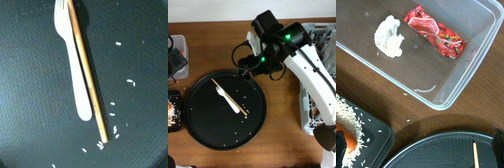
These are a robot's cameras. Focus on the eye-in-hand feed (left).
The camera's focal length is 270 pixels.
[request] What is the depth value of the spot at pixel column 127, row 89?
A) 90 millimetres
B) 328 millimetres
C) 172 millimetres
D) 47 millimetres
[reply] B
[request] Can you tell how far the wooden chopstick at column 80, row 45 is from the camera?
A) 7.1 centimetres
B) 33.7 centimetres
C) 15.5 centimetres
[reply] B
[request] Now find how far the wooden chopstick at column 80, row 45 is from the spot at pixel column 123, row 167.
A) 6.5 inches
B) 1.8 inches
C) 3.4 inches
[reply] A
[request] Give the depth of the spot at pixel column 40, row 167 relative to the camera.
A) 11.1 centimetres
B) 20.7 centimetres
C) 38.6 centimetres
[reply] C
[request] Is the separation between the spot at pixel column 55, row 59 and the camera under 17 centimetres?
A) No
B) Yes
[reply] A
